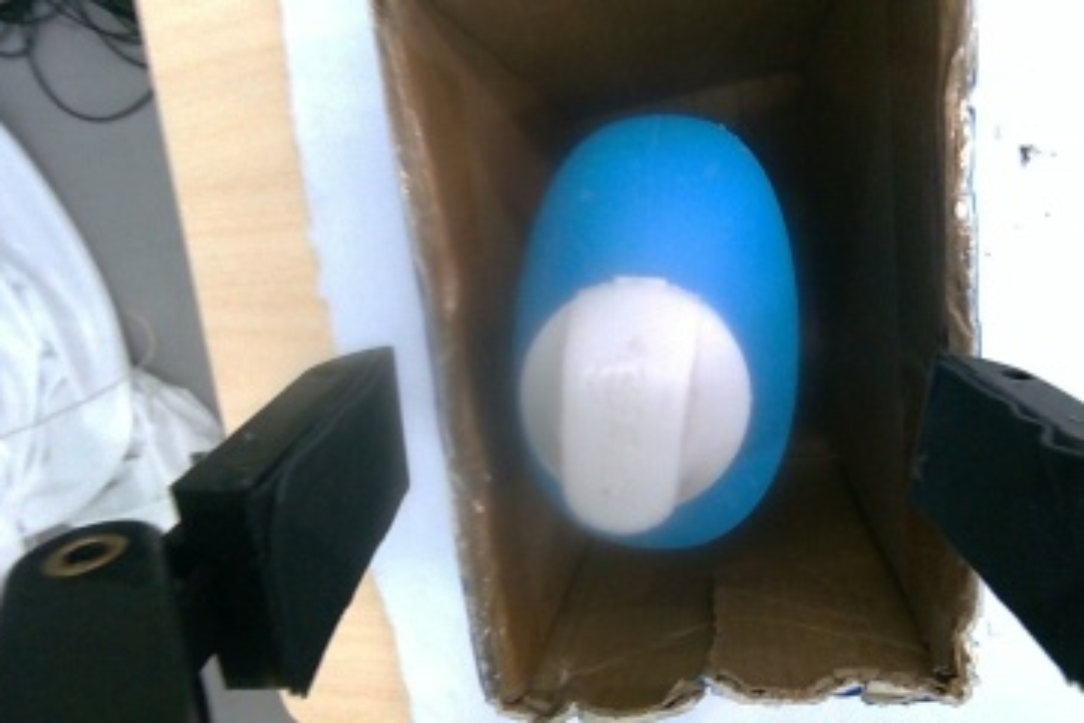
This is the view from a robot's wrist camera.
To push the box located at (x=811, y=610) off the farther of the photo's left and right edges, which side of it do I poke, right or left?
Right.
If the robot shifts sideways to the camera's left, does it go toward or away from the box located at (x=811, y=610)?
Away from.
